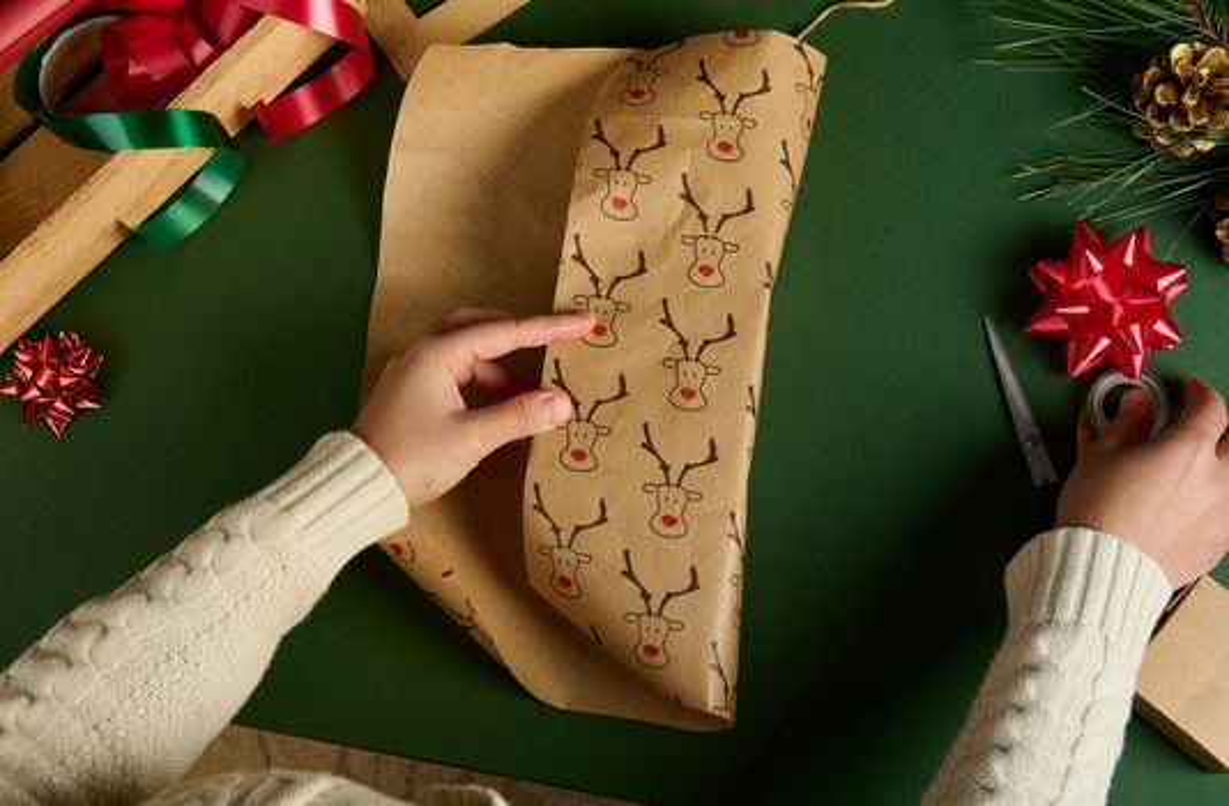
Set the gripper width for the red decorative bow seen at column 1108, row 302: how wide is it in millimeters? 76
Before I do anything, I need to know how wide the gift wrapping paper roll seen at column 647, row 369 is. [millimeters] 222
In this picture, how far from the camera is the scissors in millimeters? 1037
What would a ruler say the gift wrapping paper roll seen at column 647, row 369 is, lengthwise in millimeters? 377
